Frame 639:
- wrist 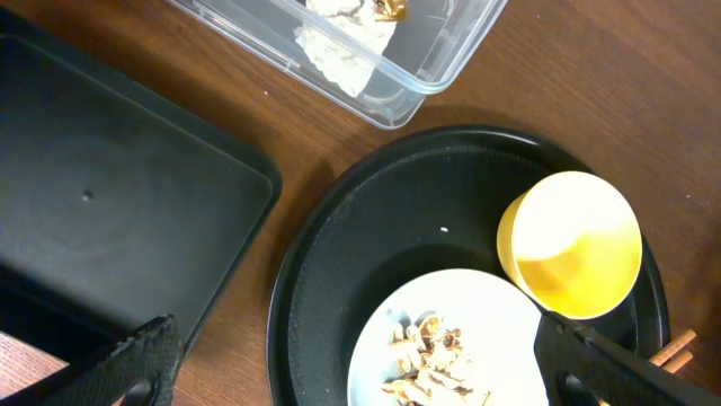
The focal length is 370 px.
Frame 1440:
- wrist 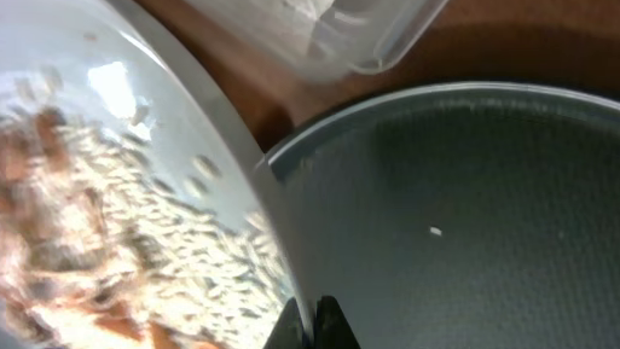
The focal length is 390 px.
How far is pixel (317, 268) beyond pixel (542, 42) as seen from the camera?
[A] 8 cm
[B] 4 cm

A

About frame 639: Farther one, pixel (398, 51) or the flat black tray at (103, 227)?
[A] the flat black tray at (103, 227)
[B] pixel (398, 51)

B

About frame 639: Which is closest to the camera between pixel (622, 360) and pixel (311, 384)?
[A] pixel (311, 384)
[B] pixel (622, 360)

B

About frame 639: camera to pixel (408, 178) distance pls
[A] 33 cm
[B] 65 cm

A

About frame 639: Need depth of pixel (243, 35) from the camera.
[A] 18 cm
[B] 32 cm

B

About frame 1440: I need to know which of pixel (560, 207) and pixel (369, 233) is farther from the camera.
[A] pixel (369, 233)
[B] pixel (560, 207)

A

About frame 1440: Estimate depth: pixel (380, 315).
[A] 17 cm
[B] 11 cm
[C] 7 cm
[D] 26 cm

D

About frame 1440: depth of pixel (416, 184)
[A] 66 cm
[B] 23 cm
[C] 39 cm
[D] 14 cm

B

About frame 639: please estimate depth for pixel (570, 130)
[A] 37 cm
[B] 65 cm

A

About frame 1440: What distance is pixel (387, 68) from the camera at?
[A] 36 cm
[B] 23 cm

B

